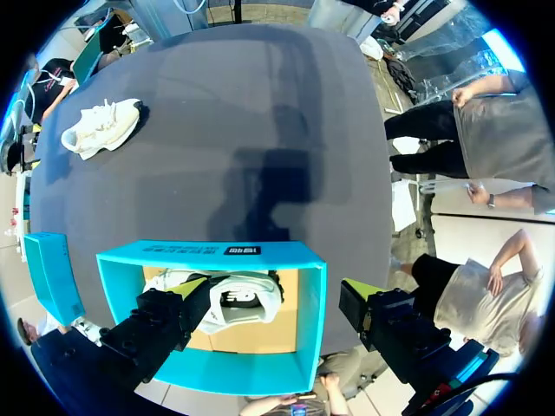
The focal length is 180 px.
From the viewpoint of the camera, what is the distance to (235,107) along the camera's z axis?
342 millimetres

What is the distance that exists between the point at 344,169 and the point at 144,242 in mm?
457

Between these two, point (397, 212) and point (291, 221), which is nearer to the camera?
point (291, 221)

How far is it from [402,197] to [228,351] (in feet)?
4.89

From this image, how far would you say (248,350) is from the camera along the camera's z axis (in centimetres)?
35.2

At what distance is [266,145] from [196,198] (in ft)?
0.58

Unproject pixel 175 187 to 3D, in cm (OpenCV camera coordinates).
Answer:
(-20.8, -5.0, 33.6)

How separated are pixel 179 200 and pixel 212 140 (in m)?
0.14

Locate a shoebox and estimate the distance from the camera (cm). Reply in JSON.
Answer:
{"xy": [157, 251], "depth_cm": 24.9}

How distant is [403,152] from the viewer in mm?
1208

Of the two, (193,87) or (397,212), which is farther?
(397,212)

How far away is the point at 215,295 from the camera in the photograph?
24.6 centimetres

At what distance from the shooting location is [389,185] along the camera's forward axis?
379mm

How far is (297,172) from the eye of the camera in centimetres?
35.7

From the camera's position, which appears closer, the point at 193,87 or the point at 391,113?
the point at 193,87

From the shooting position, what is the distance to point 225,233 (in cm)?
34.8

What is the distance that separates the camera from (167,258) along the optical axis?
0.22 m

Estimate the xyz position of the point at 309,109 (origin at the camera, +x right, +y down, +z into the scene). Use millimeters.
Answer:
(73, -226, 356)
